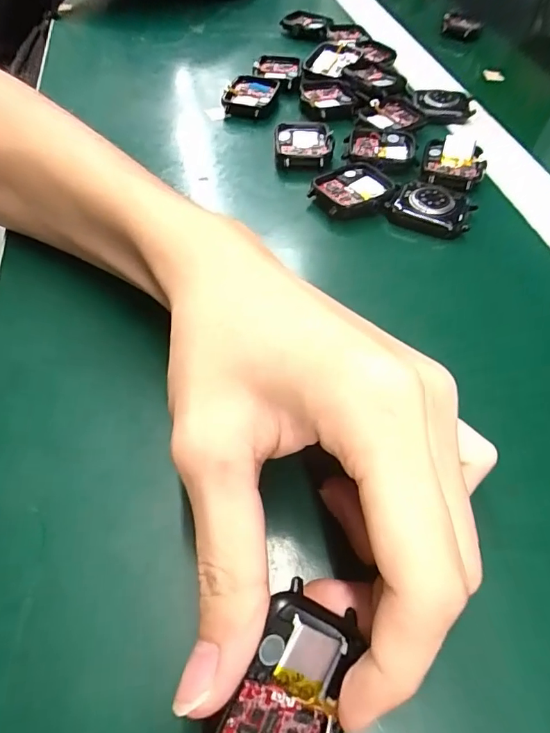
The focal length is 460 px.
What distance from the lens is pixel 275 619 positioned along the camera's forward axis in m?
0.121

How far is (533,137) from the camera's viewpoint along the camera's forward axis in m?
0.446

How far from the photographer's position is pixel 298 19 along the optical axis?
0.438 metres

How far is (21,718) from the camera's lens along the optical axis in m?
0.132

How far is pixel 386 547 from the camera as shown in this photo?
0.109 m

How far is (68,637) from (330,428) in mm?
106

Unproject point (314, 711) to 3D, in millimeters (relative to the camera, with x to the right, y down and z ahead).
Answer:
(11, 94, 126)

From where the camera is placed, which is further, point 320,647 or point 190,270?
point 190,270

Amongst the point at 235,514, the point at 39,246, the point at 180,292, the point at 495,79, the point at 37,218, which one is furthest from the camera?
the point at 495,79

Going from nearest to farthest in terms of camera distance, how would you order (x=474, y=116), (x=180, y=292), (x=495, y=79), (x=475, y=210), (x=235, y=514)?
1. (x=235, y=514)
2. (x=180, y=292)
3. (x=475, y=210)
4. (x=474, y=116)
5. (x=495, y=79)

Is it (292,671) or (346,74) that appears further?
(346,74)

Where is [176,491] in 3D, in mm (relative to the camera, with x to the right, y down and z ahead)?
(-36, 45, 168)

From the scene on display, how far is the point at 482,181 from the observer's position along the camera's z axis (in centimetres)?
28.7

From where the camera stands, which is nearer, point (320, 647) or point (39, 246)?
point (320, 647)

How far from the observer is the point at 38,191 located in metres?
0.211

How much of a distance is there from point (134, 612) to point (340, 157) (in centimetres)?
28.0

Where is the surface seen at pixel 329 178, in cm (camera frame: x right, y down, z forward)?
(3.3, -11.5, 28.3)

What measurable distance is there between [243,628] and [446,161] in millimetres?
296

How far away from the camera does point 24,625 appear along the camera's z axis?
14.4 cm

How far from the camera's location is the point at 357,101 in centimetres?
33.7

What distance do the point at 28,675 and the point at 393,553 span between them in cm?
11.6

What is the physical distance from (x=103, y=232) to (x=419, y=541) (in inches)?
6.59

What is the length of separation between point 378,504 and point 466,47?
0.518 m
